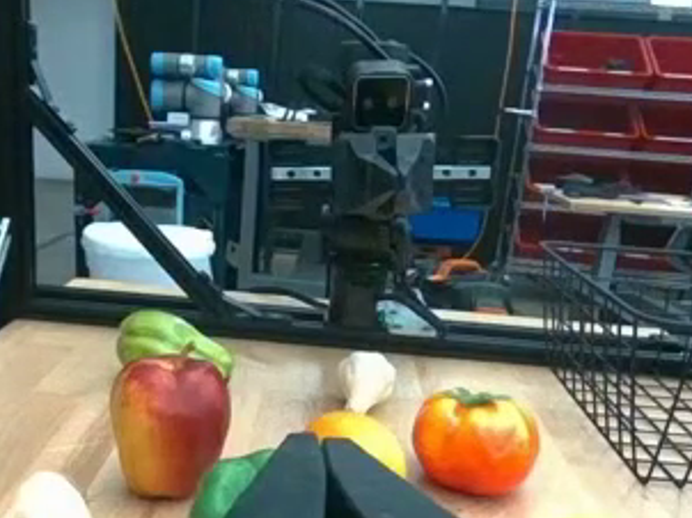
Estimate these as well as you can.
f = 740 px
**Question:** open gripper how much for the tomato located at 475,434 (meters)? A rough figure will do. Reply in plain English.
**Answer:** The estimated width of the tomato located at 475,434 is 0.08 m.

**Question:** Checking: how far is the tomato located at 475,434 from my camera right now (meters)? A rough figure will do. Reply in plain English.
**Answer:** From where the picture was taken, the tomato located at 475,434 is about 0.47 m away.

